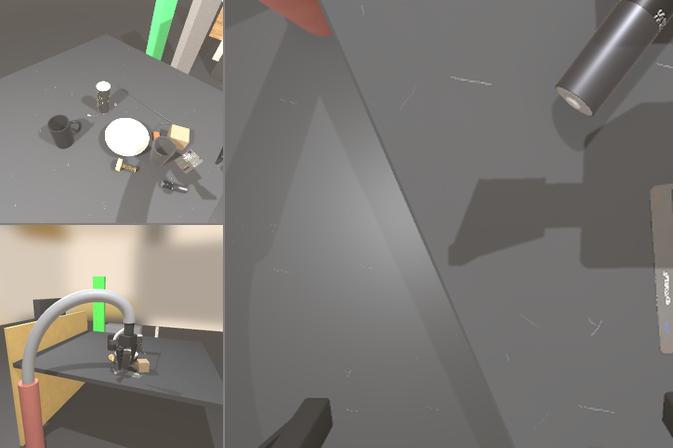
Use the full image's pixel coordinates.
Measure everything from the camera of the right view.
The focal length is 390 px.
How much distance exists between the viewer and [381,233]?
0.850m

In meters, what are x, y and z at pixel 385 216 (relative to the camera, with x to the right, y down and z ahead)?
(-0.131, -0.016, 0.842)

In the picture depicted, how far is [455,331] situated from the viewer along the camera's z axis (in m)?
0.876

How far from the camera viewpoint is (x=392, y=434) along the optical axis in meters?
0.945

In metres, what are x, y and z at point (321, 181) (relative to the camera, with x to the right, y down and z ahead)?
(-0.262, -0.088, 0.843)

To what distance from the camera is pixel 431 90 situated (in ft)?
0.582

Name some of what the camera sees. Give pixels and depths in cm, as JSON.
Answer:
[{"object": "battery", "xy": [623, 39], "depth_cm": 14.5}]

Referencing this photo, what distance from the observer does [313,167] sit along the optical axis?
0.839m

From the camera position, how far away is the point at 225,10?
31.42 inches

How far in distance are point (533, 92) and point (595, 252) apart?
0.265 feet

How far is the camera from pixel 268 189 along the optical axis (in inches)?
33.84

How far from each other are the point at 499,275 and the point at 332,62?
0.737m

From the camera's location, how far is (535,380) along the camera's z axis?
0.199 m

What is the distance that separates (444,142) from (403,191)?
0.098 feet
